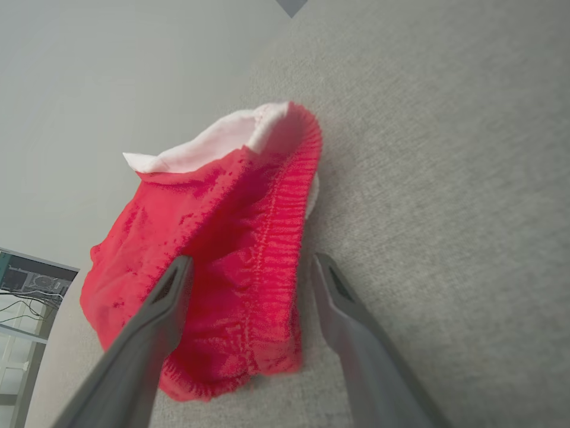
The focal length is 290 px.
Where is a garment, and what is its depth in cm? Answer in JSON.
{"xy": [214, 210], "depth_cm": 11.1}
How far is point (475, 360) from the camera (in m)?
0.062
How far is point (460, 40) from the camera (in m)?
0.088
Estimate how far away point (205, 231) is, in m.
0.113
